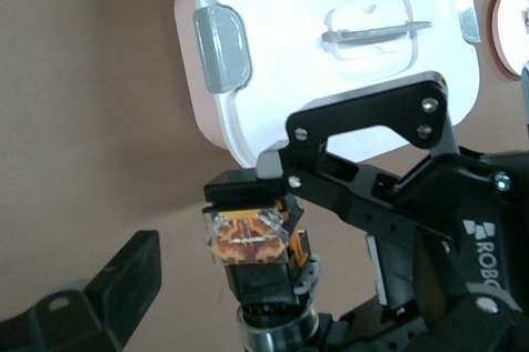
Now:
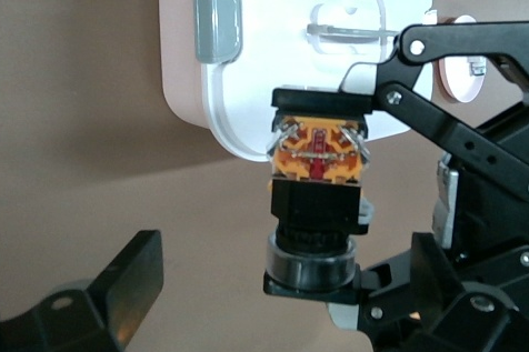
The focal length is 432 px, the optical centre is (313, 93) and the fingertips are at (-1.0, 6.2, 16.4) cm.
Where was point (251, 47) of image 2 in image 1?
[263, 67]
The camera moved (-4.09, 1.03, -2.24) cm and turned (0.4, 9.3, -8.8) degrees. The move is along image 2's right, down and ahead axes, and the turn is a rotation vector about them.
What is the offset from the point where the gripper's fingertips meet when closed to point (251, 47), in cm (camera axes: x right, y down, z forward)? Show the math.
Same point in image 1: (263, 67)
Lens distortion: small
Corrected for the turn = (263, 67) rotated by (-0.4, -9.3, 8.8) degrees = (195, 56)
Disparity in x = 195 - 251 = -56 px
Pixels from centre = 195 - 313 = -118 px
Depth = (focal length × move right - pixels from centre × move ahead) / disparity = (432 × (-4.09) - (-118) × (-2.24)) / (-56) = (-1766.88 - 264.32) / (-56) = -2031.2 / (-56) = 36.3 cm
Right of the camera = (x - centre x) × depth / focal length = (251 - 313) × 36.3 / 432 = -5.2 cm
Down from the camera = (y - centre y) × depth / focal length = (47 - 93) × 36.3 / 432 = -3.9 cm
From the fingertips = (right, down, depth) - fingertips = (-5.2, -3.9, 36.3) - (-1.0, 6.2, 16.4) = (-4.2, -10.1, 19.9) cm
Is that point where the fingertips would close? no
